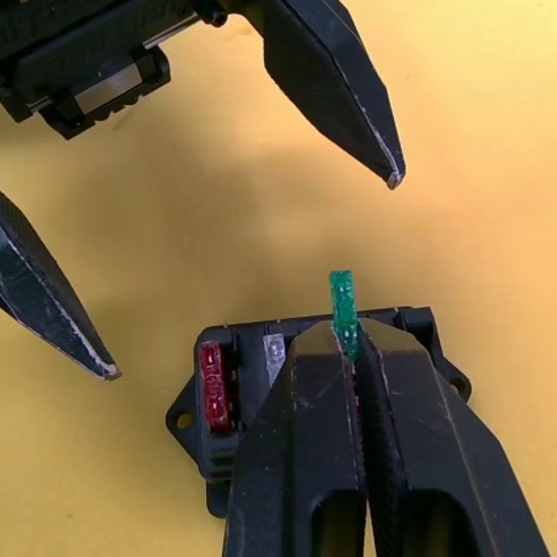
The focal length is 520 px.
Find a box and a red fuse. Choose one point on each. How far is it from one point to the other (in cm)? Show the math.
Box: at (226, 417), depth: about 12.2 cm
Red fuse: at (212, 386), depth: about 12.5 cm
Offset across the image: about 0.8 cm
Depth offset = 12.5 - 12.2 = 0.3 cm
Distance = sqrt(offset across the image^2 + depth offset^2) = sqrt(0.8^2 + 0.3^2) = 0.9 cm
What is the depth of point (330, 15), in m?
0.120
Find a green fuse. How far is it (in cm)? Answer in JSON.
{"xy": [342, 311], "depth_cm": 10.8}
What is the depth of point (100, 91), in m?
0.133
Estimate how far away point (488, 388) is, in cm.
14.5
